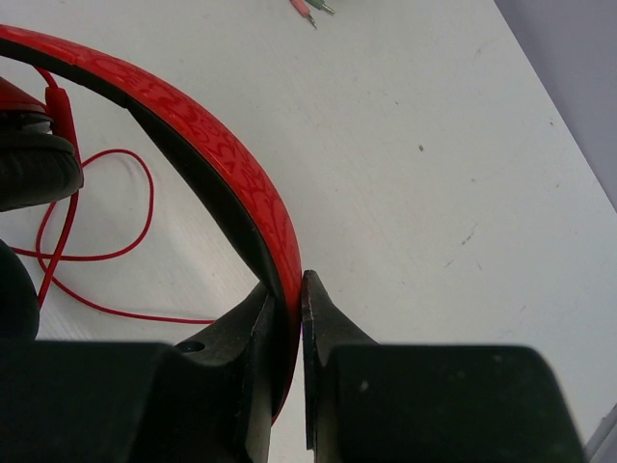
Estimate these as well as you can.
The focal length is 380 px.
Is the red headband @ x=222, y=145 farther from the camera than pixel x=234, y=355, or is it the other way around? the red headband @ x=222, y=145
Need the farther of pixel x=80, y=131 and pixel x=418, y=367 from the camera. pixel x=80, y=131
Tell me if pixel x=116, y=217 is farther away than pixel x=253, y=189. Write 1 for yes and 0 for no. 1
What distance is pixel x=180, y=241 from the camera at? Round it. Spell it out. thirty-two centimetres
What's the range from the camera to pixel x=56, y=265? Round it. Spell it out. twenty-nine centimetres
